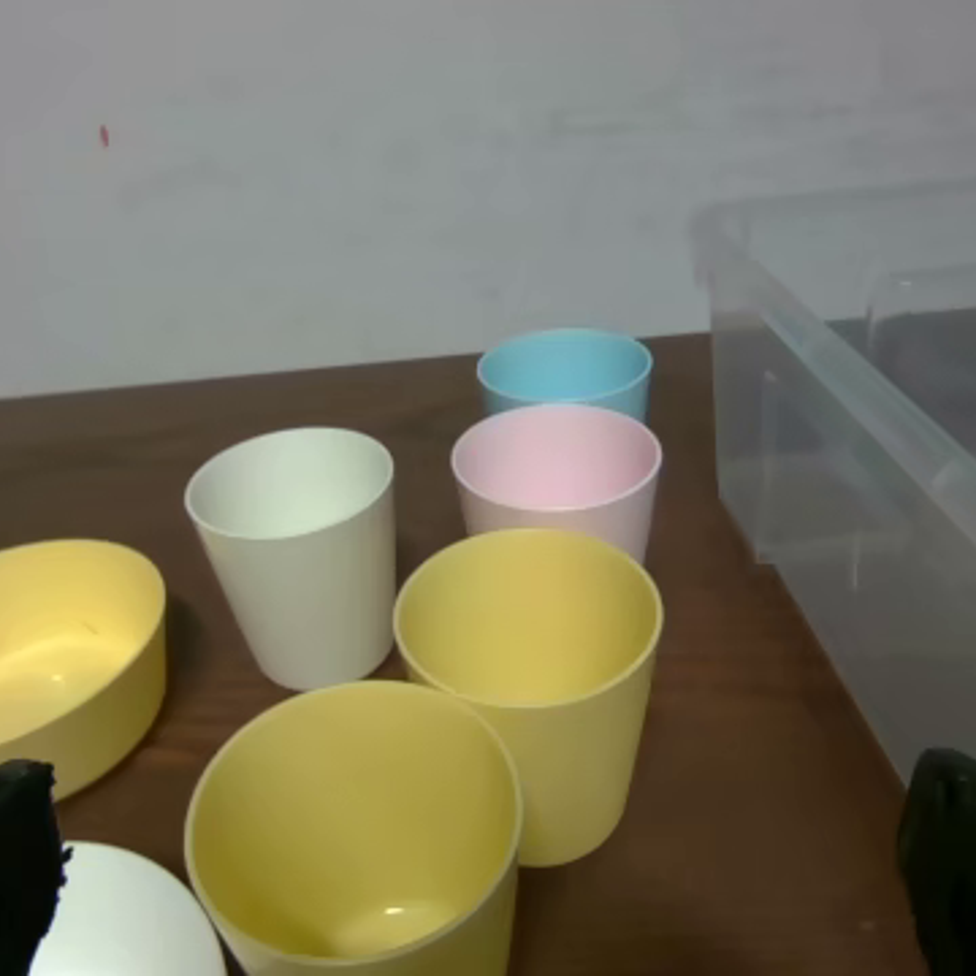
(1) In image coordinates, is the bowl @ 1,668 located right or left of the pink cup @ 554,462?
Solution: Left.
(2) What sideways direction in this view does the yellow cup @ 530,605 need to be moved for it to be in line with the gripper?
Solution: Left.
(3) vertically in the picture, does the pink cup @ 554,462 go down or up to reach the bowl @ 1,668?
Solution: Down.
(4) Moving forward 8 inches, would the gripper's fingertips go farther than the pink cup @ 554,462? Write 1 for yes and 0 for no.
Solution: 0
